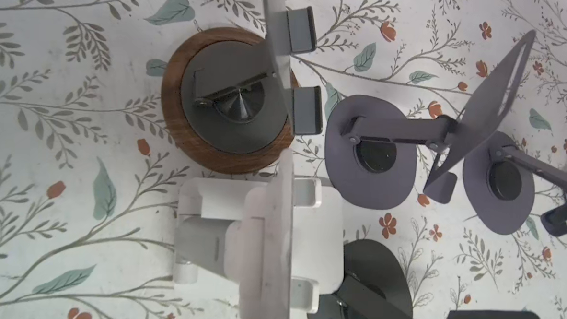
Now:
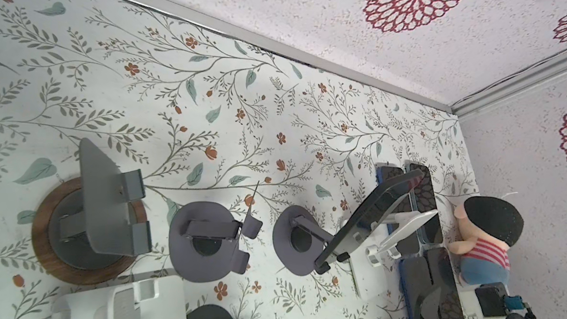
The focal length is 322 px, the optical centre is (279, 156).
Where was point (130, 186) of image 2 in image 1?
[295, 32]
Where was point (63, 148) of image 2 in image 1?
out of view
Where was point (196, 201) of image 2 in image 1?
[364, 94]
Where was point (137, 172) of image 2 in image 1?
[308, 16]
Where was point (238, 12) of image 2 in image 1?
out of view
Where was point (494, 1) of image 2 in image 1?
out of view
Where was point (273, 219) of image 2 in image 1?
hidden
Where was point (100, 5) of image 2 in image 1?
out of view
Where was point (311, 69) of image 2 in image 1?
out of view
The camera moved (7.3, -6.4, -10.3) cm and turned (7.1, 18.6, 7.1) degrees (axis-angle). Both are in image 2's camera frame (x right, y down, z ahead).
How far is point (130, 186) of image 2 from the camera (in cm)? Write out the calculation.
Match in image 1: (295, 32)
Lens distortion: small, but non-square pixels can throw off triangulation
Depth ~ 27.9 cm
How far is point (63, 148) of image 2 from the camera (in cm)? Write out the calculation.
Match in image 1: out of view, so can't triangulate
Depth ~ 31.0 cm
